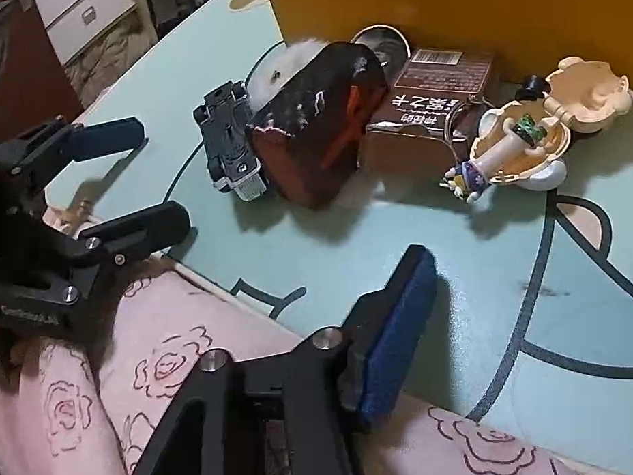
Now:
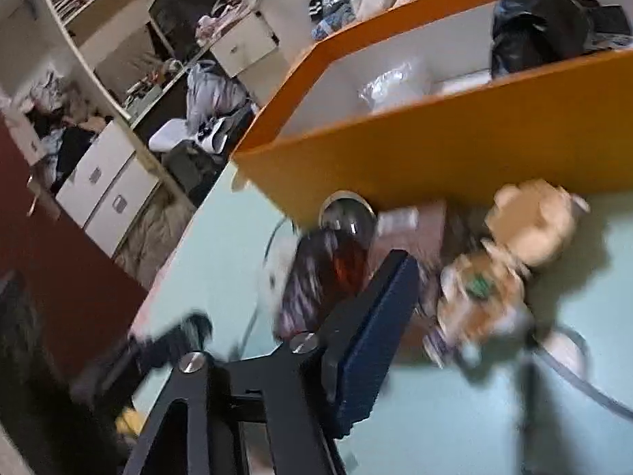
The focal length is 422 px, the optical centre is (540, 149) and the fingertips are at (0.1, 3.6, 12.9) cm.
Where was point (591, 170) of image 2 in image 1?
out of view
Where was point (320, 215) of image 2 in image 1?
[352, 35]
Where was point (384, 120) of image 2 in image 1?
out of view
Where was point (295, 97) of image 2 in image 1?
out of view
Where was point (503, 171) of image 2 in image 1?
[568, 43]
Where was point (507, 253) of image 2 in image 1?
[560, 107]
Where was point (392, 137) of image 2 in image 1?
out of view
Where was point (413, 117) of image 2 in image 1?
out of view
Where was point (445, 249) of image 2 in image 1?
[485, 94]
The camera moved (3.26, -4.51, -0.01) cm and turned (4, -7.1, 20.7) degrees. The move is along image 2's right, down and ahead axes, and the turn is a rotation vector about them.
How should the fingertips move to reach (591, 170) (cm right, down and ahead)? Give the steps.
Same point in image 1: out of view, so can't triangulate
Depth: about 16.2 cm
Right of the camera = (x - centre x) * depth / focal length = (591 - 540) * 16.2 / 422 = 2.0 cm
Down from the camera = (y - centre y) * depth / focal length = (170 - 149) * 16.2 / 422 = 0.8 cm
Offset = (right, down, depth) - fingertips = (2.0, 0.8, 16.2) - (0.1, 3.6, 12.9) = (1.9, -2.8, 3.3) cm
Is that point where the fingertips would close? no
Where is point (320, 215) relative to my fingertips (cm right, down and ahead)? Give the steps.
Same point in image 1: (352, 35)
Lens distortion: too large to triangulate
Depth: about 20.4 cm
Right of the camera: about -11.9 cm
Down from the camera: about 3.6 cm
Offset = (right, down, depth) - fingertips = (-11.9, 3.6, 20.4) - (0.1, 3.6, 12.9) = (-12.0, 0.0, 7.5) cm
Is that point where the fingertips would close? no
